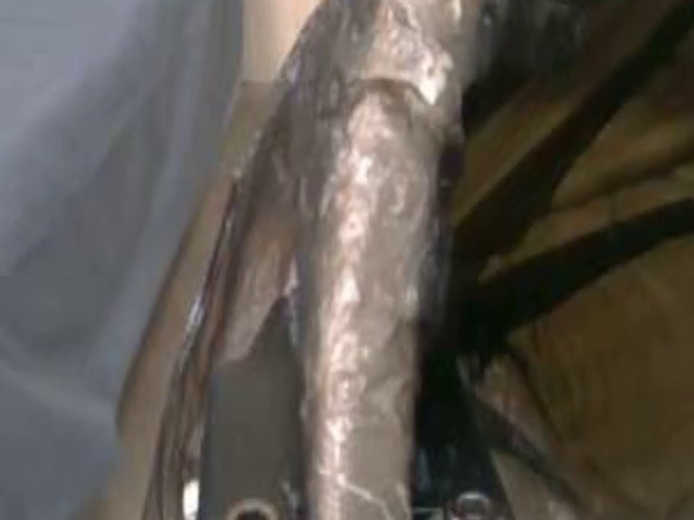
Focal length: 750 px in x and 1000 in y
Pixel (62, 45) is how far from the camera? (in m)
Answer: 0.650 m.
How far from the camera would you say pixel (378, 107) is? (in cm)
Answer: 11.6 cm.
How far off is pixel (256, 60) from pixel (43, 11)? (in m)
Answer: 0.507 m.
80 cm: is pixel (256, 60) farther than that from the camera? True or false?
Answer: True.
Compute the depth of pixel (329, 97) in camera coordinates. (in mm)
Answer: 124 mm.
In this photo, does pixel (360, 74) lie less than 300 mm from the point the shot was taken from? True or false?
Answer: True.
